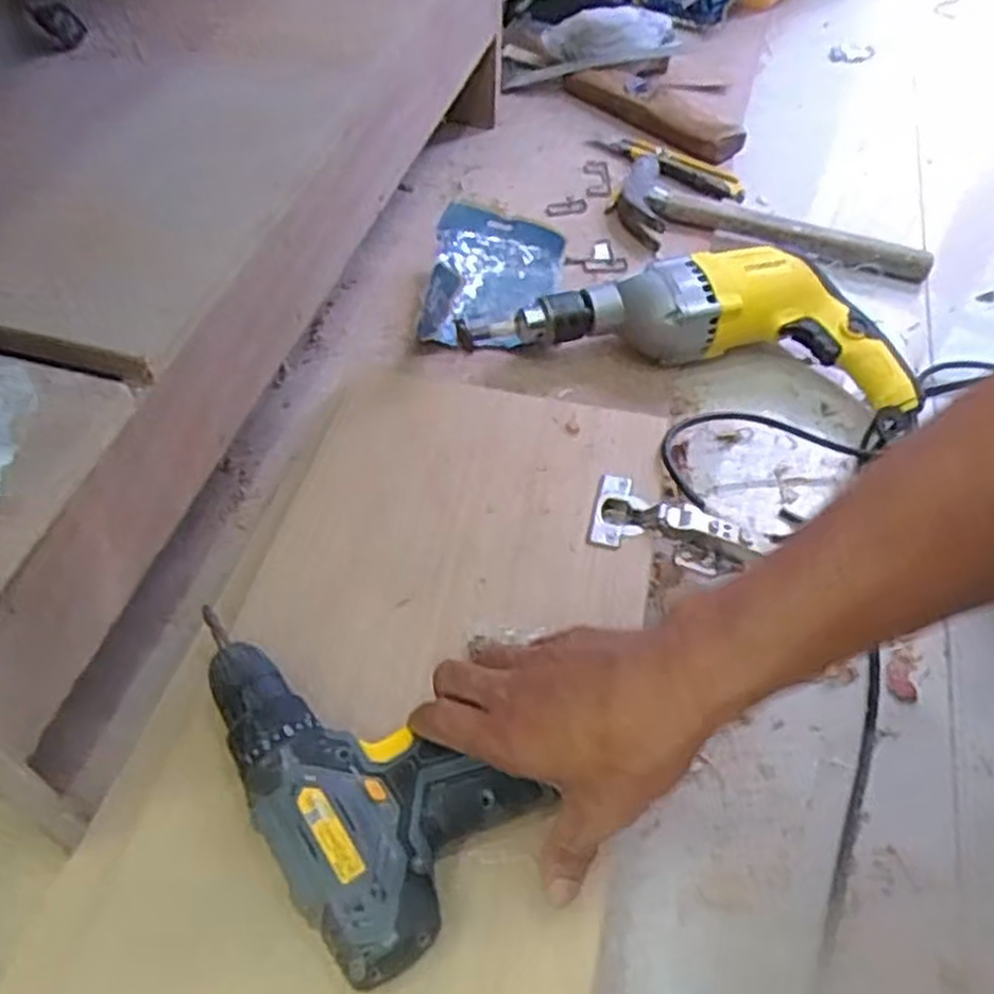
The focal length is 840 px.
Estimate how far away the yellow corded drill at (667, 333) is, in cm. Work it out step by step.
Endpoints: (456, 321), (913, 425)
Real size ~ 39.3 cm
Apparent size = sqrt((913 - 456)**2 + (425 - 321)**2) = 469 px
Depth = focal length * real size / apparent size = 840 * 39.3 / 469 = 70.4 cm
